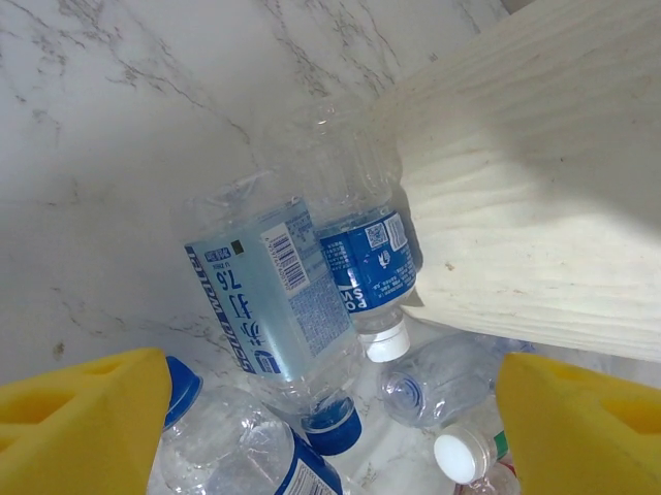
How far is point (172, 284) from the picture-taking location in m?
0.21

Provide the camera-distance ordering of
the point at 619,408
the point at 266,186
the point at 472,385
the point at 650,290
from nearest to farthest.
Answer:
the point at 619,408
the point at 650,290
the point at 266,186
the point at 472,385

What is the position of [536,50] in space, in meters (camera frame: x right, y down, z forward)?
(0.101, -0.096, 0.195)

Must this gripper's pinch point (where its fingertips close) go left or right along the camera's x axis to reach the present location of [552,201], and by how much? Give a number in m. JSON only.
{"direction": "right", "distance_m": 0.102}

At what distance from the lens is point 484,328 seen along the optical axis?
0.906ft

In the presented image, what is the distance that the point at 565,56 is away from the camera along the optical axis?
0.593 feet

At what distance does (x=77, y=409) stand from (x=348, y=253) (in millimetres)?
165

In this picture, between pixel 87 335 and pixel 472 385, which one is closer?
pixel 87 335

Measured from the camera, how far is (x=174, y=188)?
0.21 metres

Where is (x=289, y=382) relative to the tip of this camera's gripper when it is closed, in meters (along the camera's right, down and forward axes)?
(-0.020, 0.037, 0.101)

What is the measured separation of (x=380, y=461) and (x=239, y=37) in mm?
308

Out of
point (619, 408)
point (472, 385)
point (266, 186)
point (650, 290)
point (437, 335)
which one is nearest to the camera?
point (619, 408)

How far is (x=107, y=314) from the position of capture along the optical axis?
19.1 centimetres

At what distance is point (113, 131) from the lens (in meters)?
0.20

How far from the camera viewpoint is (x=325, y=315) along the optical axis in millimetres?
203

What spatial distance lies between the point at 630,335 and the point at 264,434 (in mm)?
185

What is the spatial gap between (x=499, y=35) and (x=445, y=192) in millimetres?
95

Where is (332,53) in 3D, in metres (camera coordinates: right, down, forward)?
(0.002, -0.142, 0.297)

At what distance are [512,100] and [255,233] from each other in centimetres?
14.1

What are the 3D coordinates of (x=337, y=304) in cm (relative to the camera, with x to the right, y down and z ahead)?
(0.4, 3.0, 20.9)

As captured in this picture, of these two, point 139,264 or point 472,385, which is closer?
point 139,264

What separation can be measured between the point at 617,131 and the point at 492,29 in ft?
0.41

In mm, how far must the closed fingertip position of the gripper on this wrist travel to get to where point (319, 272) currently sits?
109

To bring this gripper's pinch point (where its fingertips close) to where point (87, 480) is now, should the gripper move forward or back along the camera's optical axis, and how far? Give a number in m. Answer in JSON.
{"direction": "back", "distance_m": 0.030}

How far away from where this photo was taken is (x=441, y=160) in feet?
0.76

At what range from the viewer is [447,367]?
11.83 inches

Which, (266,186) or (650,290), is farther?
(266,186)
